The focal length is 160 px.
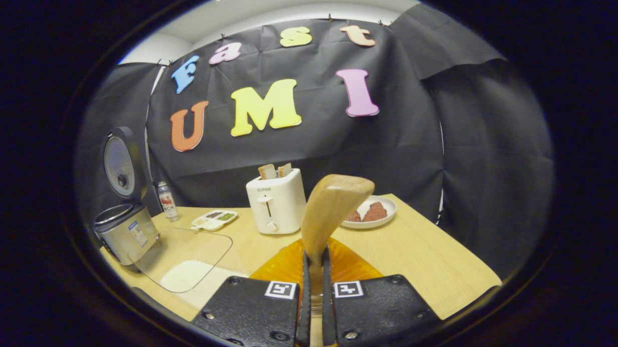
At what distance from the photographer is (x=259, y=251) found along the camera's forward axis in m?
0.307

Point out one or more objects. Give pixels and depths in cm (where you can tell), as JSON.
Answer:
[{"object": "small divided dish", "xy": [214, 219], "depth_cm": 47.8}, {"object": "white toaster", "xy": [275, 207], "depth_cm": 36.1}, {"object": "glass bowl", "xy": [185, 252]}, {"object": "cooker", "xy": [124, 237]}, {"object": "wooden spoon", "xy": [333, 204], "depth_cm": 8.4}, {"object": "bottle", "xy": [166, 199]}]

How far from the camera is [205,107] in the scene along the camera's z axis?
0.665 m

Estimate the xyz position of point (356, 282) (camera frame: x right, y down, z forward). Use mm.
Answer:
(23, 61, 59)

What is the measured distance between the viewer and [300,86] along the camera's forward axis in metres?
0.667

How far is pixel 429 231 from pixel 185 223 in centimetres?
78.0

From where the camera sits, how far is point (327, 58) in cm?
63.0

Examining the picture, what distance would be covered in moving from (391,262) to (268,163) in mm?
631

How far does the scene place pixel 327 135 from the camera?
2.231 ft

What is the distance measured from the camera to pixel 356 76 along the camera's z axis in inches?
24.48

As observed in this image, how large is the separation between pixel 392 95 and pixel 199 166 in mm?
1056

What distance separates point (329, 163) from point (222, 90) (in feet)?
2.372

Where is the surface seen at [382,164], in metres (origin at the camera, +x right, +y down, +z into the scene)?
(0.339, -0.049, 0.686)

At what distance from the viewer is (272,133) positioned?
0.696m

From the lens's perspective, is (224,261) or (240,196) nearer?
(224,261)

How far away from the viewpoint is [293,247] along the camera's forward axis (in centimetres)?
11.2

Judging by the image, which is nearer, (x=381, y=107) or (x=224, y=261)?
(x=224, y=261)

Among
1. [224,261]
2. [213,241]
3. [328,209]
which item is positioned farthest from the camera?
[213,241]
